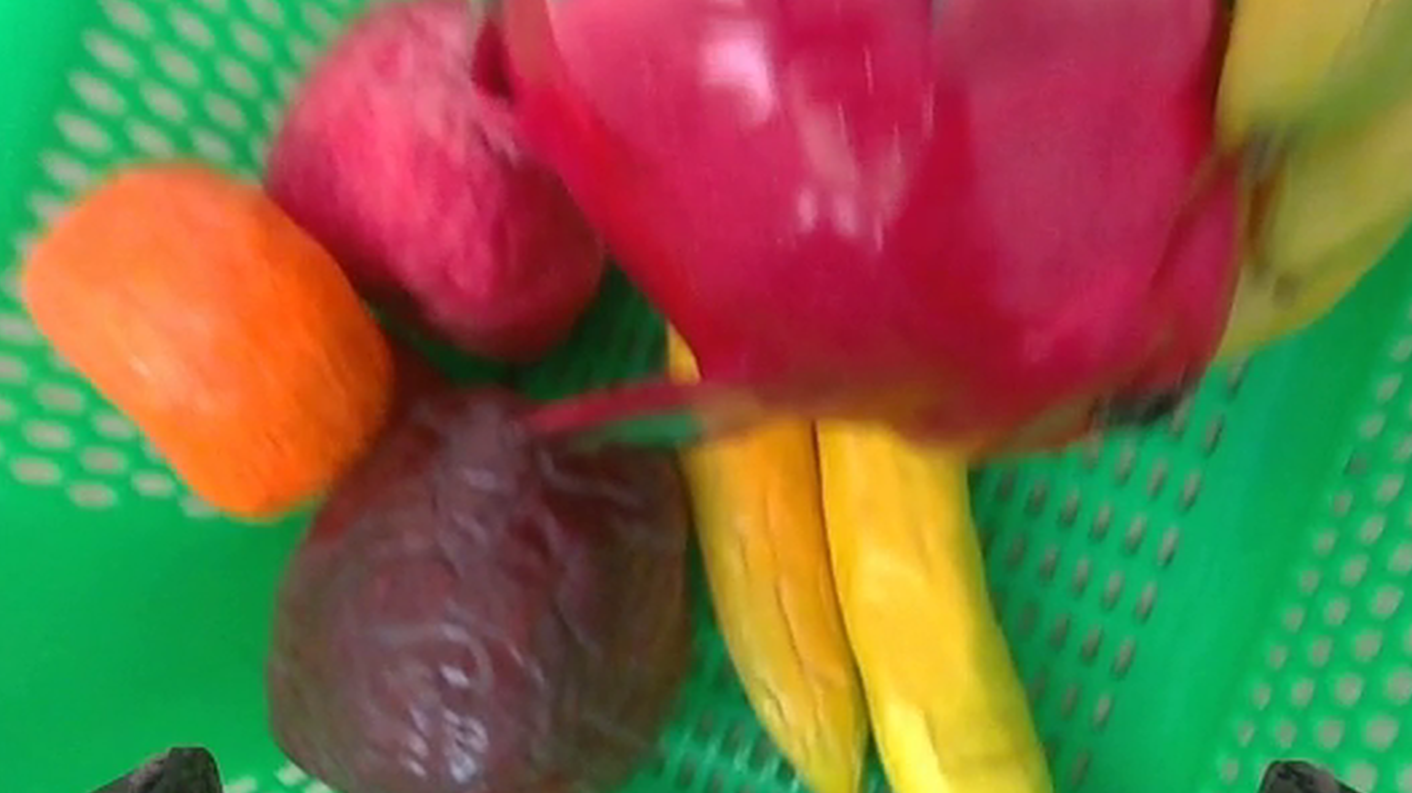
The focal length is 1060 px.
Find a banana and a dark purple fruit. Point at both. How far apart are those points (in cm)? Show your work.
Banana: at (952, 719), depth ≈ 18.3 cm
Dark purple fruit: at (480, 649), depth ≈ 16.7 cm
Difference across the image ≈ 7.9 cm
Depth difference = 18.3 − 16.7 = 1.6 cm
Straight-line distance = √(difference across the image² + depth difference²) = √(7.9² + 1.6²) = 8.1 cm
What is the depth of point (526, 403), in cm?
18.1
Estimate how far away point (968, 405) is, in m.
0.118
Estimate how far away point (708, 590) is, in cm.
20.8
